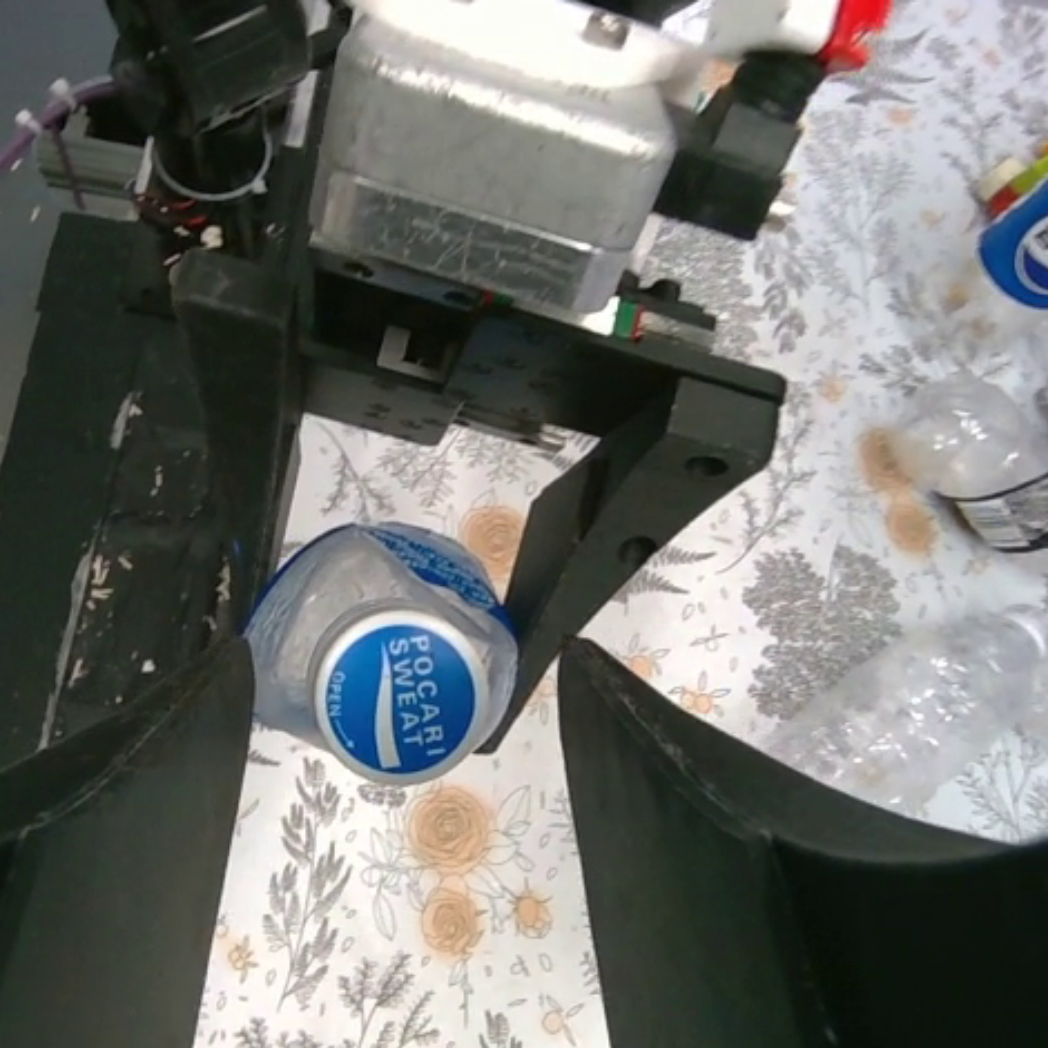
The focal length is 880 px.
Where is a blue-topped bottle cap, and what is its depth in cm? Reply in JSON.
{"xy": [400, 681], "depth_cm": 14.5}
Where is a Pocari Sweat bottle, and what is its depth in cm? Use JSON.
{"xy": [380, 634], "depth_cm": 14.5}
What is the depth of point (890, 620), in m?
0.475
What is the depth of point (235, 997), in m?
0.390
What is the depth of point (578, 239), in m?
0.108
